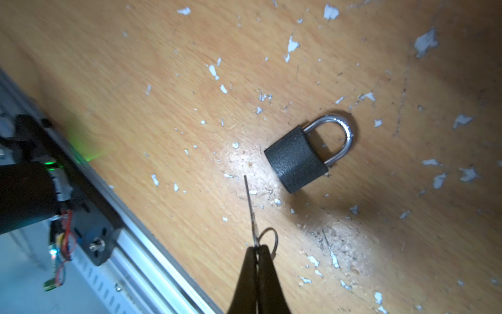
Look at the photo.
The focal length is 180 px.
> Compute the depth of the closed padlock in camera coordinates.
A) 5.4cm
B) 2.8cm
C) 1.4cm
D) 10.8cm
D) 10.8cm
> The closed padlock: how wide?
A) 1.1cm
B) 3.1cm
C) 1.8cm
B) 3.1cm
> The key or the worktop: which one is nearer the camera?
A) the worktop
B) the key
B) the key
